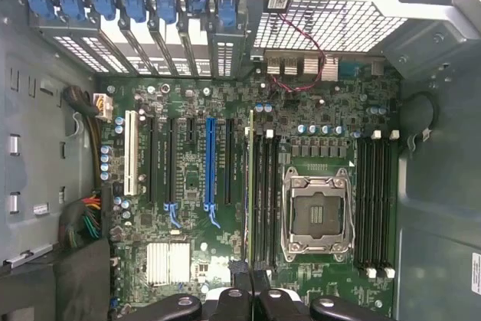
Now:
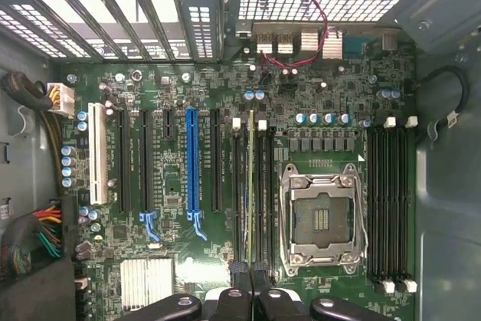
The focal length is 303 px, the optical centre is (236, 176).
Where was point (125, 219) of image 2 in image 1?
[151, 209]
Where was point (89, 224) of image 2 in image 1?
[121, 212]
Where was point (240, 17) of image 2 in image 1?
[255, 45]
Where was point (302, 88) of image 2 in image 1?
[304, 103]
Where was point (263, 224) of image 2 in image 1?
[267, 217]
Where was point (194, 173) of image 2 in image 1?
[211, 172]
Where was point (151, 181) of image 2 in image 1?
[174, 178]
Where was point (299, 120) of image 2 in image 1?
[300, 130]
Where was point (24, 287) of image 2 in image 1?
[79, 257]
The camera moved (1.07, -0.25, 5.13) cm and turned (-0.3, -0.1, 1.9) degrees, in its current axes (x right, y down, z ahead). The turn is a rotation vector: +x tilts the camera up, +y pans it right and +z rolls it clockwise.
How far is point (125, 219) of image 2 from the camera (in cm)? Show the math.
Match in image 1: (151, 209)
Lens distortion: small
Corrected for the turn = (151, 209) rotated by (0.3, 0.1, -1.9) degrees = (153, 210)
Disparity in x = 153 - 125 = 28 px
Pixels from centre = 153 - 236 = -83 px
Depth = (focal length * move right - pixels from centre * move ahead) / disparity = (303 * 1.07 - (-83) * 5.13) / 28 = (324.21 - (-425.79)) / 28 = 750 / 28 = 26.8 cm
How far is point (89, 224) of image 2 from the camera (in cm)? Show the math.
Match in image 1: (121, 212)
Lens distortion: small
Corrected for the turn = (121, 212) rotated by (0.3, 0.1, -1.9) degrees = (123, 214)
Disparity in x = 123 - 89 = 34 px
Pixels from centre = 123 - 236 = -113 px
Depth = (focal length * move right - pixels from centre * move ahead) / disparity = (303 * 1.07 - (-113) * 5.13) / 34 = (324.21 - (-579.69)) / 34 = 903.9 / 34 = 26.6 cm
